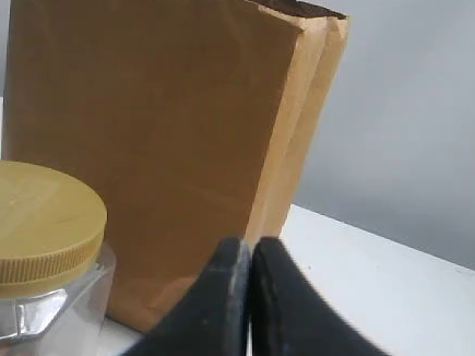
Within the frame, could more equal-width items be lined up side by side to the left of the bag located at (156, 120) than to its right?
no

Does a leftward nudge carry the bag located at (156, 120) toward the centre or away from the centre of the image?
away from the centre

